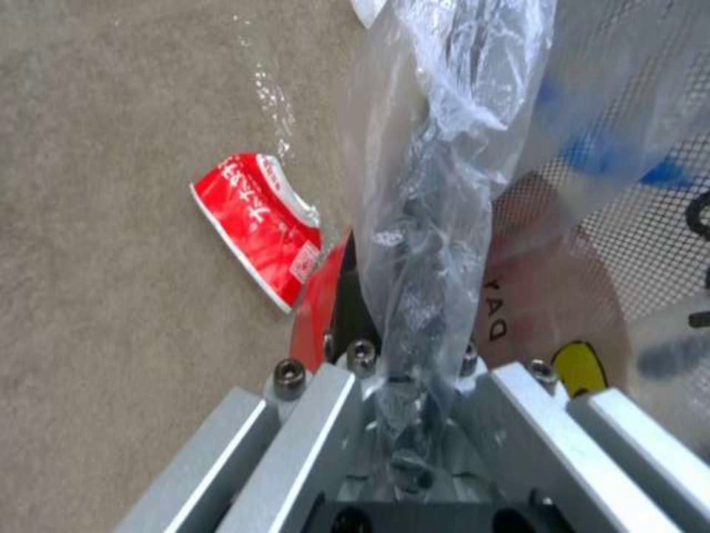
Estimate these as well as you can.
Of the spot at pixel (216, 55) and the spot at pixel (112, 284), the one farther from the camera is the spot at pixel (216, 55).
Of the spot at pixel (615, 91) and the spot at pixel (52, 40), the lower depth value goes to the spot at pixel (615, 91).
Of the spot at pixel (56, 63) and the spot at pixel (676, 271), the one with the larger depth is the spot at pixel (56, 63).
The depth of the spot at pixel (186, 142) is 18.5 inches.
